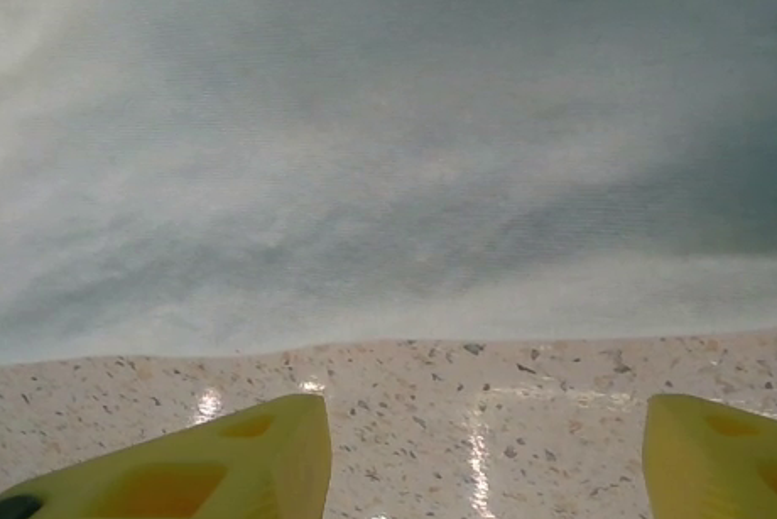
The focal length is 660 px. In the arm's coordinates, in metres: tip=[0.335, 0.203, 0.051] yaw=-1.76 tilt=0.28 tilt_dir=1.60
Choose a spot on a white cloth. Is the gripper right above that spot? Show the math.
White cloth: at (340, 53)
Where the gripper would land: (540, 260)
Gap right in the image: about -0.036 m
Gap up in the image: about 0.038 m
Image right, in the arm's axes = (cos(yaw), sin(yaw)) = (cos(-1.76), sin(-1.76)) = (-0.188, -0.982)
Image up, in the arm's axes = (-sin(yaw), cos(yaw)) = (0.982, -0.188)
Move = gap right * image right + gap up * image up = -0.036 * (-0.188, -0.982) + 0.038 * (0.982, -0.188) = (0.044, 0.028) m
Goal = tip + move = (0.335, 0.203) + (0.044, 0.028) = (0.379, 0.231) m
Distance to move = sqrt(0.044^2 + 0.028^2) = 0.052 m
Lined up (within 0.02 m)? 0.052 >= 0.02, so no
